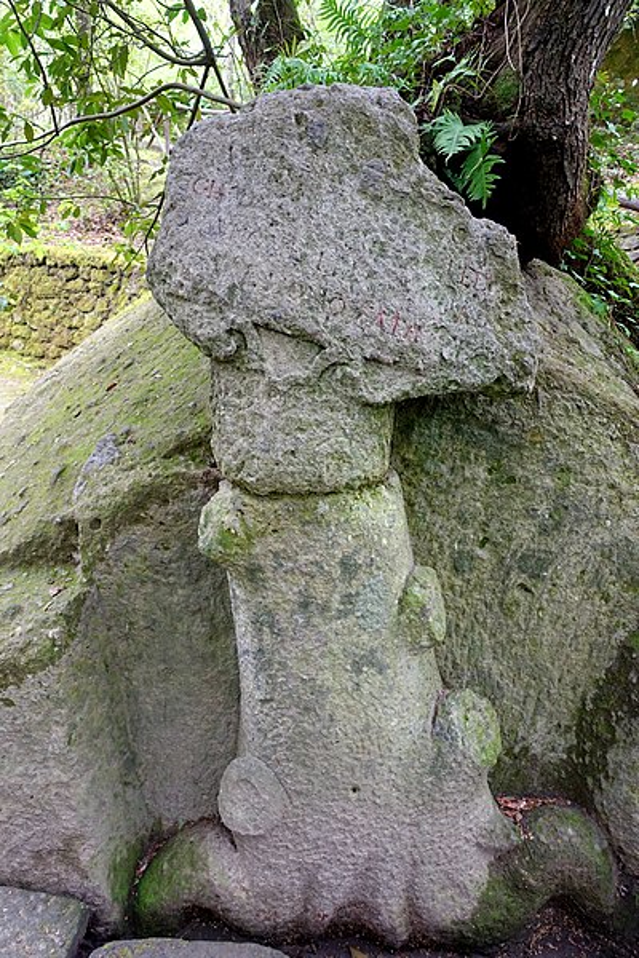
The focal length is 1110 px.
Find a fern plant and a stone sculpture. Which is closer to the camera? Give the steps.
Fern plant: pixel (467, 154), depth: about 371.3 cm
Stone sculpture: pixel (336, 540), depth: about 320.7 cm
Compare the depths: 320.7 < 371.3
Closer to the camera: stone sculpture
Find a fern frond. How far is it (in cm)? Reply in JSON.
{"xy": [480, 168], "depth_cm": 361.2}
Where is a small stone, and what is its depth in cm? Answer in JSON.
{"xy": [184, 950], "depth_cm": 336.7}
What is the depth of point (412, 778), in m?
3.42
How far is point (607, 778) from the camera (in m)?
3.61
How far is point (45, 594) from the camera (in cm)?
359.3
